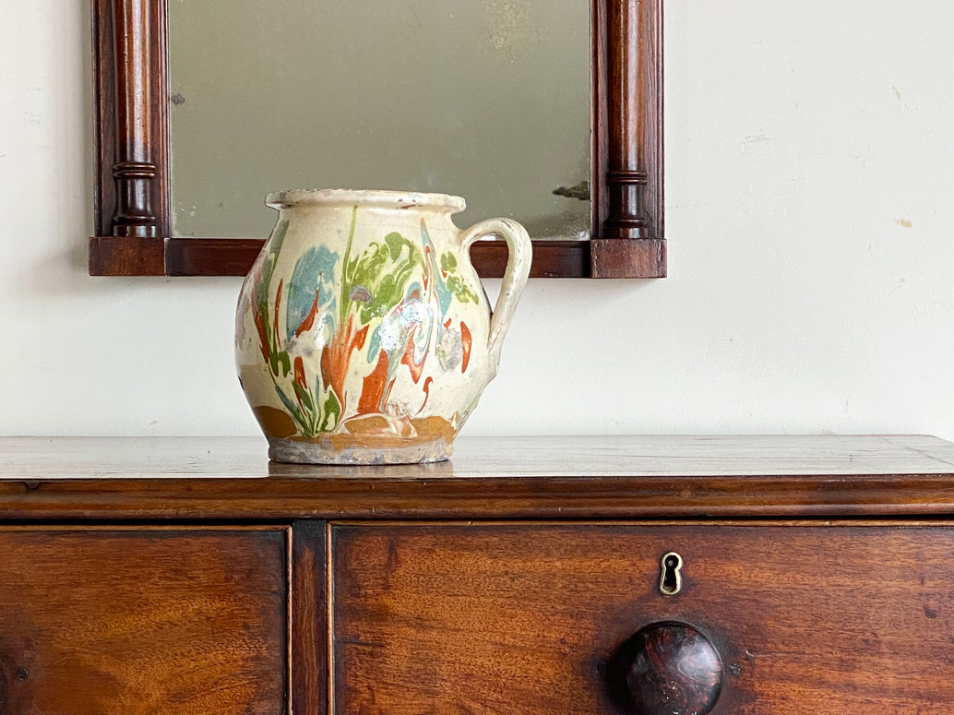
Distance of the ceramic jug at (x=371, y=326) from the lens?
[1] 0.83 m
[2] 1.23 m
2

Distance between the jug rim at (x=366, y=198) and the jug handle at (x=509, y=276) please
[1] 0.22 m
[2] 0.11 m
2

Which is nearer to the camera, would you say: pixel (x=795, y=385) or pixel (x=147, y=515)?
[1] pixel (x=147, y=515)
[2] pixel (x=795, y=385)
1

